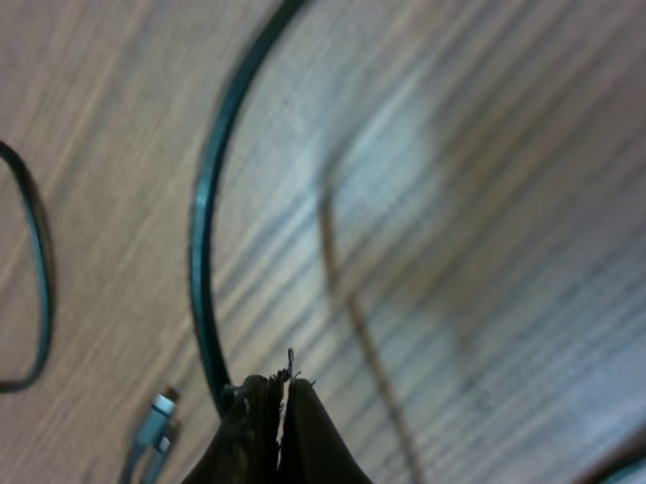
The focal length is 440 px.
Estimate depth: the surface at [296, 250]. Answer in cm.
16.0
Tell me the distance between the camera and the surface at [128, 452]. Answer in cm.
20.0
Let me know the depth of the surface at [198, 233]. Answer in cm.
16.8
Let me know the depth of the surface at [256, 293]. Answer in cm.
16.7
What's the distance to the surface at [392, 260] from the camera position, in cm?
15.3
